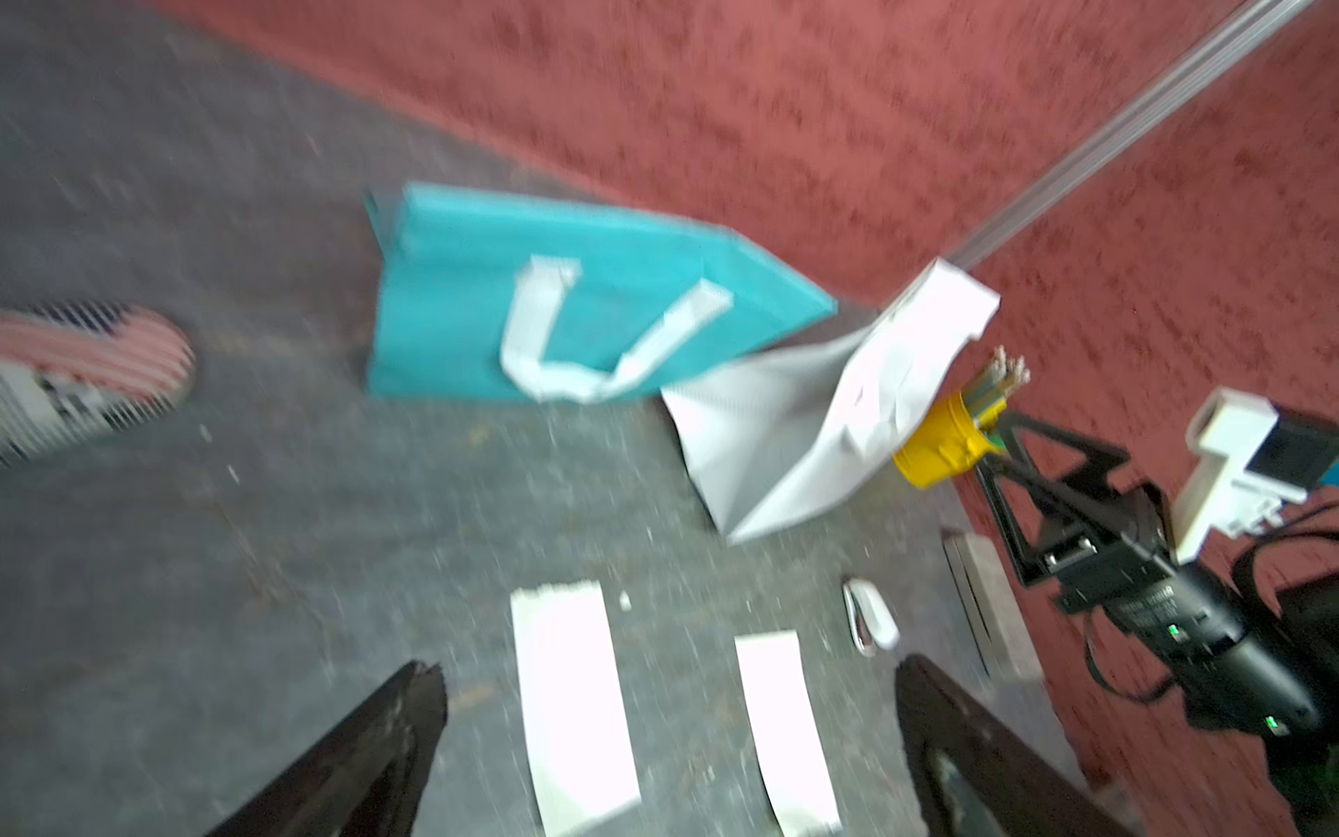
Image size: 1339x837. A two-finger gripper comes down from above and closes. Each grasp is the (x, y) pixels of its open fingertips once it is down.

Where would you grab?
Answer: [[856, 576], [877, 656]]

